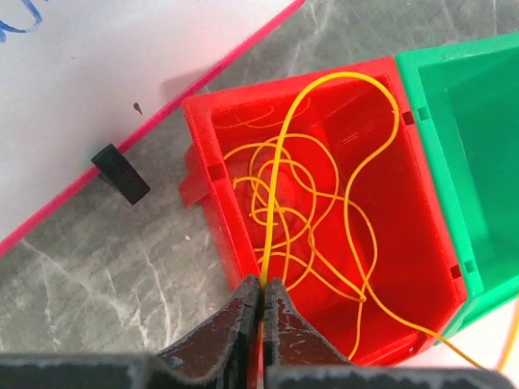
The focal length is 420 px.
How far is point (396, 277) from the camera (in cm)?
27.2
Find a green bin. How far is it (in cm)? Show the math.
Location: (485, 106)
Edge pixels: (474, 41), (518, 293)
Size in pixels = √((518 - 474)² + (293 - 41)²) = 256 px
Physical size ≈ 17.5 cm
Distance = focal length · physical size / size in pixels = 420 · 17.5 / 256 = 28.7 cm
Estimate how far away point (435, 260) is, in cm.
23.4
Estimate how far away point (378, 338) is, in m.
0.26
